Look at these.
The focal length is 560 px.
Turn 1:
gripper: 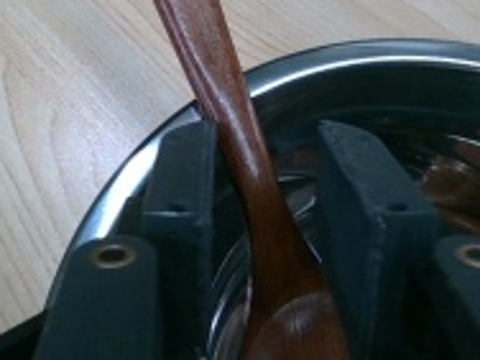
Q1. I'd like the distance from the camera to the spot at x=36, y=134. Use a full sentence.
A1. In this image, the depth of the spot at x=36, y=134 is roughly 17.1 cm.

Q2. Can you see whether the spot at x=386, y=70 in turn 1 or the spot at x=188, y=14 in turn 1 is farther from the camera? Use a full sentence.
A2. Measured from the camera, the farther of the spot at x=386, y=70 in turn 1 and the spot at x=188, y=14 in turn 1 is the spot at x=386, y=70 in turn 1.

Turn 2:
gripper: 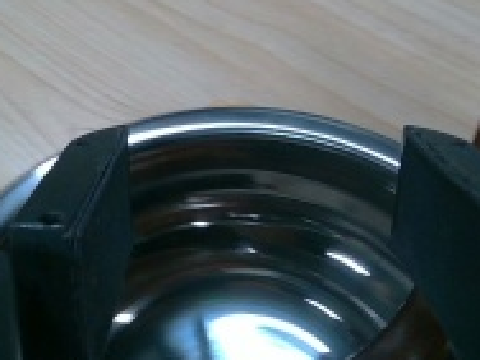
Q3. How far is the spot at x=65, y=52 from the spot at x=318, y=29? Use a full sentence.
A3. The spot at x=65, y=52 and the spot at x=318, y=29 sit about 9.1 cm from each other.

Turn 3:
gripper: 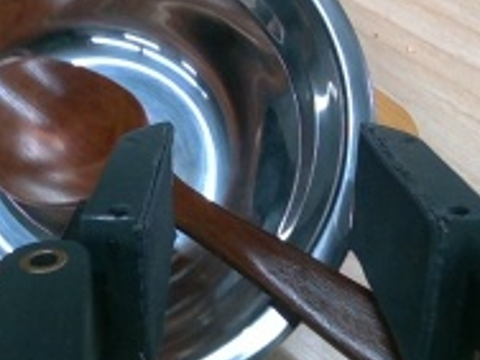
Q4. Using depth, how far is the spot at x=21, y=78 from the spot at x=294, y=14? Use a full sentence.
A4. The segment joining the spot at x=21, y=78 and the spot at x=294, y=14 has a length of 7.7 cm.

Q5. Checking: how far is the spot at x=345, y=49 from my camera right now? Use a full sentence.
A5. The spot at x=345, y=49 is at a depth of 13.1 cm.

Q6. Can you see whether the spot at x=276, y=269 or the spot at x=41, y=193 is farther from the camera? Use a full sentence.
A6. Seen from the camera, of the spot at x=276, y=269 and the spot at x=41, y=193 the further one is the spot at x=41, y=193.

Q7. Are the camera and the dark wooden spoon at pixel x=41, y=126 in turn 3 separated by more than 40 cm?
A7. no

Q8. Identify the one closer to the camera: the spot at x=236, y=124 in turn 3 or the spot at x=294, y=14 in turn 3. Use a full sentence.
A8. Of the spot at x=236, y=124 in turn 3 and the spot at x=294, y=14 in turn 3, the shallower in depth is the spot at x=294, y=14 in turn 3.

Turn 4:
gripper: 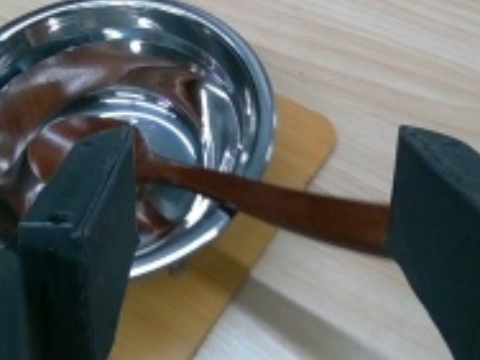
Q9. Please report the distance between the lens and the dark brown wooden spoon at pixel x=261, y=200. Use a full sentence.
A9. The dark brown wooden spoon at pixel x=261, y=200 lies at roughly 17.2 cm from the camera.

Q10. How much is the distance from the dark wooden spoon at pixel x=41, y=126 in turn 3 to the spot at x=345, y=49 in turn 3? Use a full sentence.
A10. The real-world distance between the dark wooden spoon at pixel x=41, y=126 in turn 3 and the spot at x=345, y=49 in turn 3 is approximately 8.2 cm.

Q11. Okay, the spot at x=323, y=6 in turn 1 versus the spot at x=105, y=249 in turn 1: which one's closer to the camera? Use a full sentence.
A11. Of the spot at x=323, y=6 in turn 1 and the spot at x=105, y=249 in turn 1, the one in front from the camera's view is the spot at x=105, y=249 in turn 1.

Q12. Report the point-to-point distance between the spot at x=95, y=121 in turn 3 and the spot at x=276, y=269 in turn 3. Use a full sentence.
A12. The spot at x=95, y=121 in turn 3 and the spot at x=276, y=269 in turn 3 sit about 6.9 cm from each other.

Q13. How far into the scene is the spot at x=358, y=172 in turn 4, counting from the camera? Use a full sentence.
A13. From the lens, the spot at x=358, y=172 in turn 4 is about 24.9 cm away.

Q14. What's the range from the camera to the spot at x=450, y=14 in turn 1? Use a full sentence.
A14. The distance from the camera to the spot at x=450, y=14 in turn 1 is 18.7 cm.

